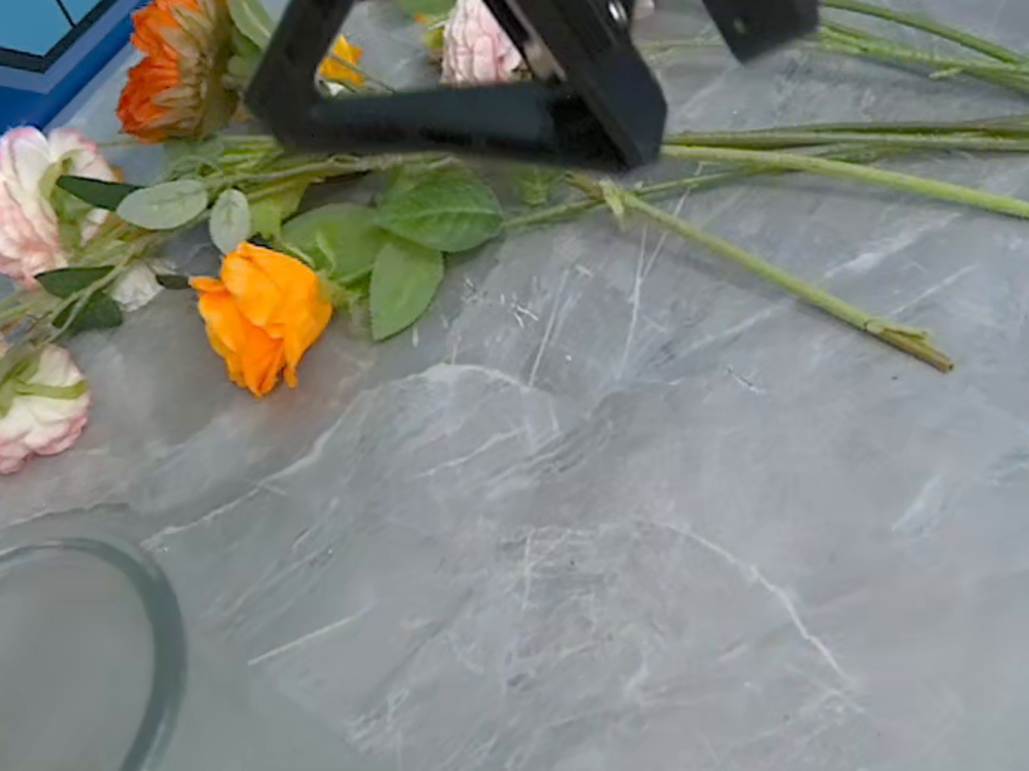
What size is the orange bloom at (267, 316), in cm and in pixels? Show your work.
Actual size ≈ 5.5 cm
Edges: (231, 252), (296, 366)
Size in pixels = √((296 - 231)² + (366 - 252)²) = 131 px
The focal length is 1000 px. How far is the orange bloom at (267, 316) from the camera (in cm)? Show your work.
Distance from the camera = focal length × actual size / size in pixels = 1000 × 5.5 / 131 = 42.0 cm
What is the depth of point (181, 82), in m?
0.490
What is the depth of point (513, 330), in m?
0.467
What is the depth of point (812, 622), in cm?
35.8
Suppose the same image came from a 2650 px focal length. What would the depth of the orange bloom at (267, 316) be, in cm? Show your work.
Distance from the camera = focal length × actual size / size in pixels = 2650 × 5.5 / 131 = 111.3 cm
